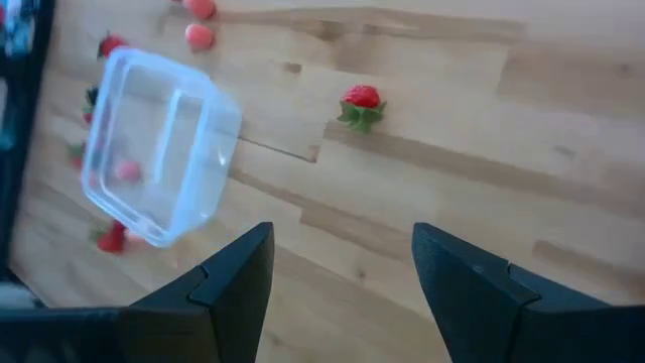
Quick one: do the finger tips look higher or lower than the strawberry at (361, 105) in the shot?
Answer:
lower
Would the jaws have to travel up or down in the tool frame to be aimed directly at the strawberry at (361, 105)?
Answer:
up
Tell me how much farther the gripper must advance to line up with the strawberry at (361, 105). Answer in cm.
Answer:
17.9
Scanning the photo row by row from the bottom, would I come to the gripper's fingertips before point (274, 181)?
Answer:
yes
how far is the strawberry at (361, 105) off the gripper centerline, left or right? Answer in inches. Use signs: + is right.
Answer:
0.9
